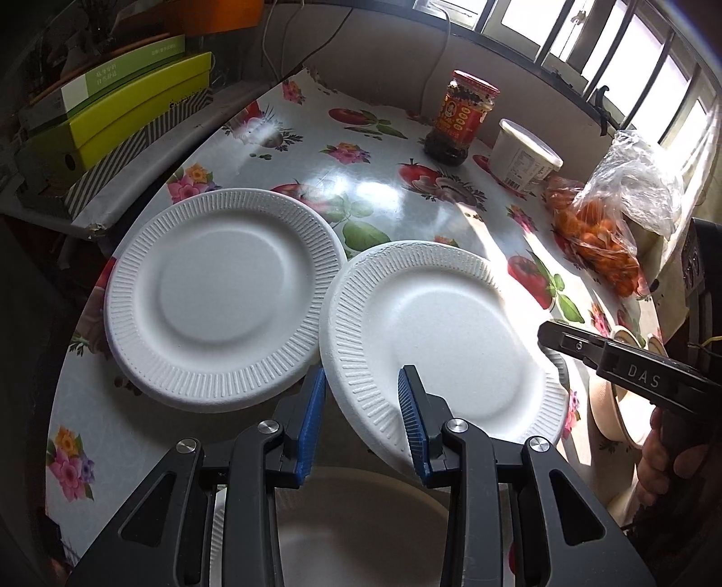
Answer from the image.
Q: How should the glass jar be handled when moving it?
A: Hold it firmly around its sides and keep it upright so it doesn't fall and break.
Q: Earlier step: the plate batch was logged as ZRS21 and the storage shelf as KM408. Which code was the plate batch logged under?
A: ZRS21
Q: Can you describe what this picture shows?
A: A gripper with blue-lined fingers is over white disposable plates on a table with a flower and vegetable patterned cover, with a jar, a white tub and a bag of orange food near a barred window.
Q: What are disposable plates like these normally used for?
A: They are used for serving food and are usually thrown away afterwards.
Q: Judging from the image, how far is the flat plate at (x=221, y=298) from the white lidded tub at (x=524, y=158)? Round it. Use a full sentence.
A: Between the flat plate at (x=221, y=298) and the white lidded tub at (x=524, y=158), the distance is 16 inches.
